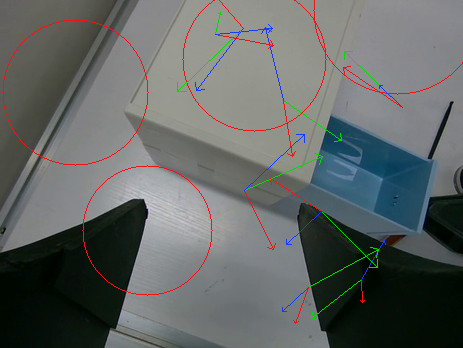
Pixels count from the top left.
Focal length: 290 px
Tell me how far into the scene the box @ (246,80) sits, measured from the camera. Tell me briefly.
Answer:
About 25.3 cm.
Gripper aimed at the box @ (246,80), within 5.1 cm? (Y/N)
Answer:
Y.
